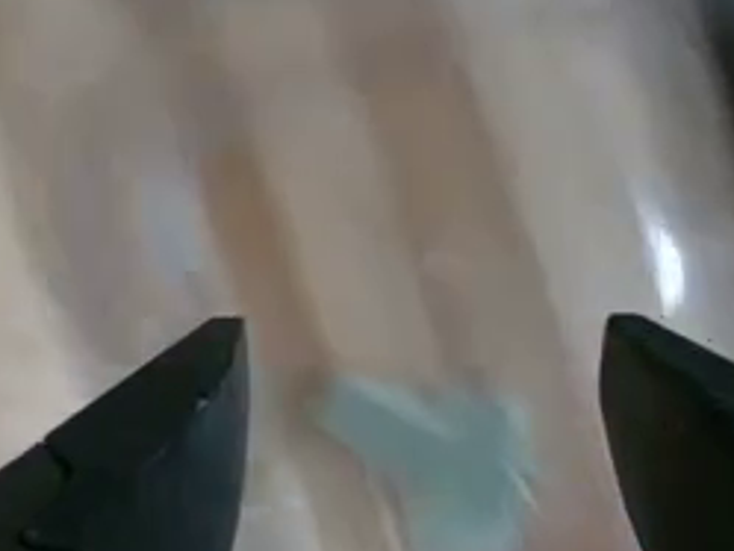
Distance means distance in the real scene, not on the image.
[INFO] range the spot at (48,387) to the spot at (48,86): 7.2 cm
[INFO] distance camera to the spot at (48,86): 22.4 cm
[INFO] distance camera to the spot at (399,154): 24.0 cm
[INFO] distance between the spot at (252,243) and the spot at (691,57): 12.5 cm
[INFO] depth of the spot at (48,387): 23.2 cm
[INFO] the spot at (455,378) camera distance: 24.9 cm
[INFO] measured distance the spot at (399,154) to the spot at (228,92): 4.5 cm
